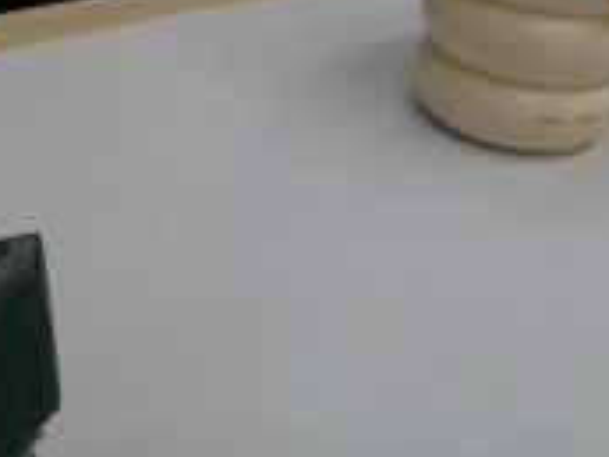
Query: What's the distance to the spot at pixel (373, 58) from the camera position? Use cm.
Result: Approx. 42.3 cm
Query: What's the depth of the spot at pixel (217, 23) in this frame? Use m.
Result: Approx. 0.445 m
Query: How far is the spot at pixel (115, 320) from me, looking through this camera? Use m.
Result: Approx. 0.244 m
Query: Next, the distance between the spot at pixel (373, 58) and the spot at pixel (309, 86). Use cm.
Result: Approx. 5.5 cm
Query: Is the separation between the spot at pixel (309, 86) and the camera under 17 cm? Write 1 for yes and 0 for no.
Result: 0
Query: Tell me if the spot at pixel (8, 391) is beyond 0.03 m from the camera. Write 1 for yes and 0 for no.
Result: 1
